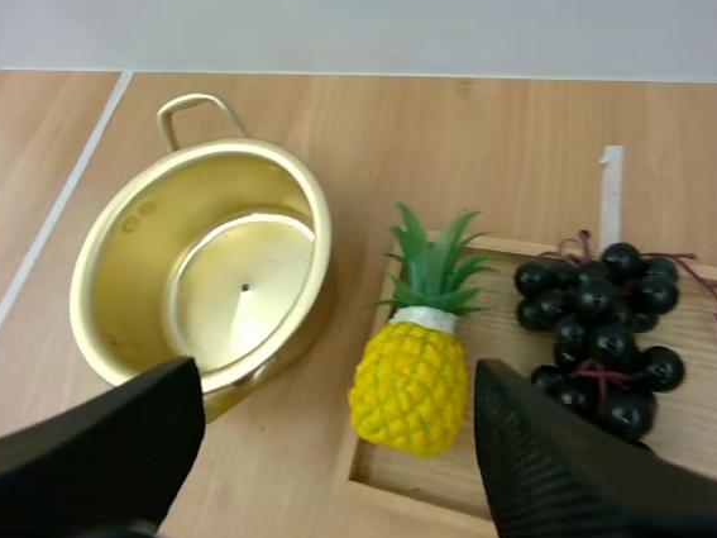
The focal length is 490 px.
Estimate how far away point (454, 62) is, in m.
0.379
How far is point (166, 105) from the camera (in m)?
0.317
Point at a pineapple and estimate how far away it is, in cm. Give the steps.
Location: (407, 399)
Endpoints: (395, 447), (451, 223)
Size in the image = sqrt((451 - 395)**2 + (447 - 223)**2) = 231 px
Physical size ~ 11.9 cm
Distance from the camera = focal length * physical size / size in the image = 490 * 11.9 / 231 = 25.2 cm
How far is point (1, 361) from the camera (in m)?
0.373
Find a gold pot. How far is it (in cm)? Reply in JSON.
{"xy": [202, 261], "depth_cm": 36.5}
